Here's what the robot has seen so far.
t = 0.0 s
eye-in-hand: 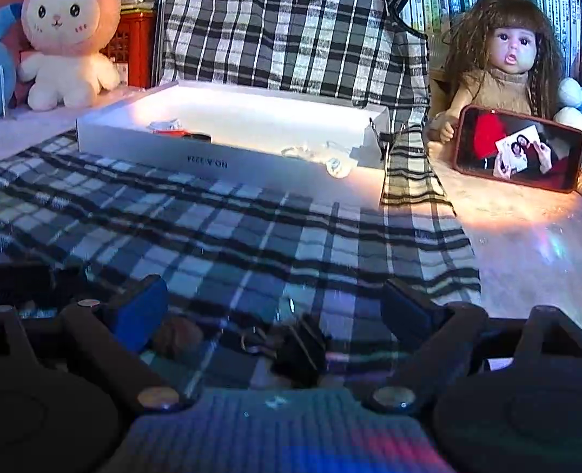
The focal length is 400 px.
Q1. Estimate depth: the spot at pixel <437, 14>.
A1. Approx. 542 millimetres

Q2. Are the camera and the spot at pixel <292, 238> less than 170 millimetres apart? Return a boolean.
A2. False

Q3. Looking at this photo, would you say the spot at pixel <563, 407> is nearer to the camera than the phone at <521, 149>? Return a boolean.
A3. True

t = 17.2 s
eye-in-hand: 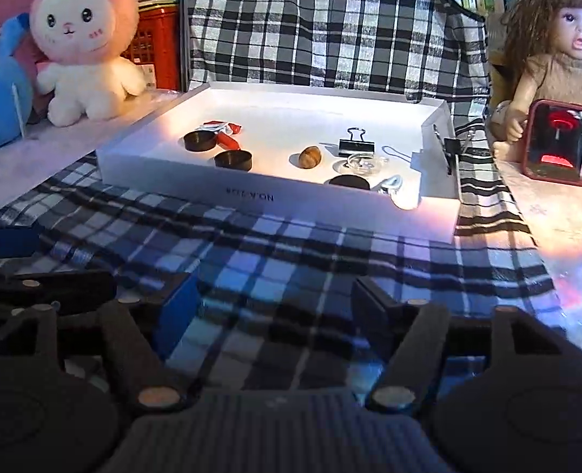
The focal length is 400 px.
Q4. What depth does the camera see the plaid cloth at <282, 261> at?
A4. Approx. 258 millimetres

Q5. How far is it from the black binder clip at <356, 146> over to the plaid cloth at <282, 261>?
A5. Approx. 163 millimetres

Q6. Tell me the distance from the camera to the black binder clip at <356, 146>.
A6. Approx. 368 millimetres

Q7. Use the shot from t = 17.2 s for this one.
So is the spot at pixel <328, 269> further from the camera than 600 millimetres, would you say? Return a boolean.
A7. False

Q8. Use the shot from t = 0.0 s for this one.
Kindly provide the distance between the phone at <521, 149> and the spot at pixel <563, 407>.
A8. Approx. 435 millimetres

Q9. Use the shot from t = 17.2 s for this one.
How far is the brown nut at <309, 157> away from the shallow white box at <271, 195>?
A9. Approx. 80 millimetres

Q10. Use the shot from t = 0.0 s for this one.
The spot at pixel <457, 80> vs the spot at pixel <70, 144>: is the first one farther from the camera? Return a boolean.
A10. True

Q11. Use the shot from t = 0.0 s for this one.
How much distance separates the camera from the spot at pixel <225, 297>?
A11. Approx. 221 millimetres

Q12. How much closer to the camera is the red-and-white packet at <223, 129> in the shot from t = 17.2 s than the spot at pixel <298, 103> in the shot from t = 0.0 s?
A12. 98 millimetres

